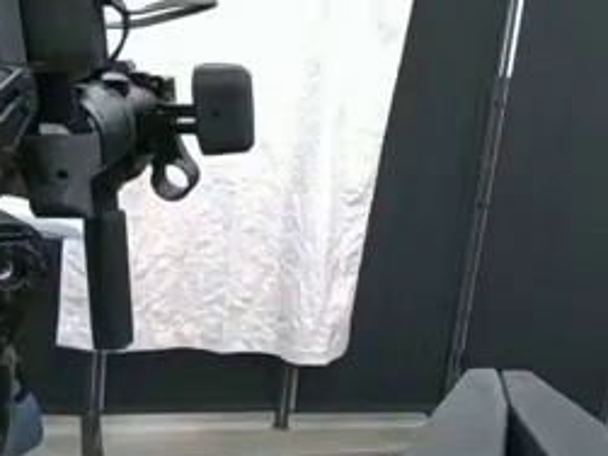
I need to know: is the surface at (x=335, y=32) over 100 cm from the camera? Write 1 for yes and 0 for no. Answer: 1
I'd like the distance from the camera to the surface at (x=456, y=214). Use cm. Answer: That's 241.1 cm.
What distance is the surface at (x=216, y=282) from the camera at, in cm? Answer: 236.4 cm or so.
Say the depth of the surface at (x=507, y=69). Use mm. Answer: I'd say 2292 mm.
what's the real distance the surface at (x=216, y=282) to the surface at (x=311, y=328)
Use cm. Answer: Close to 31.4 cm.
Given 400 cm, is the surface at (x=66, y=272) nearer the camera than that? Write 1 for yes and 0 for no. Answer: 1
